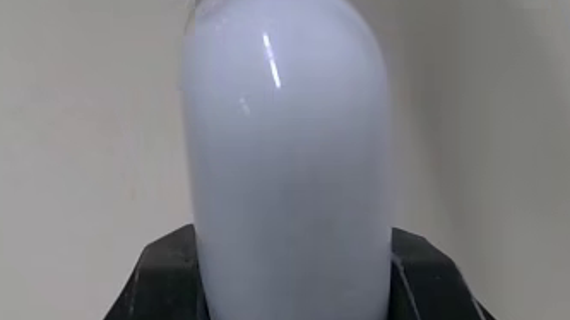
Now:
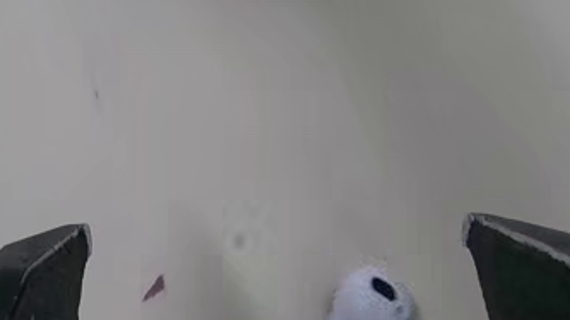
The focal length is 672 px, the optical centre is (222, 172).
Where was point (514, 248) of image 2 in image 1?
on the gripper
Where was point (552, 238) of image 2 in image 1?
on the gripper
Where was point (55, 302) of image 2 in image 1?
on the gripper
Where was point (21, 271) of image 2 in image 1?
on the gripper
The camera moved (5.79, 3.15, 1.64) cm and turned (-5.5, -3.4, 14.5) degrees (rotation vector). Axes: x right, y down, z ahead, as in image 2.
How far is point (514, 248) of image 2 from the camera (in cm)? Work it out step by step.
Match in image 1: it moves with the camera, so can't triangulate
Depth by eye ≈ 8.9 cm
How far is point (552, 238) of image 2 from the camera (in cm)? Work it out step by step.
Match in image 1: it moves with the camera, so can't triangulate
Depth by eye ≈ 8.5 cm
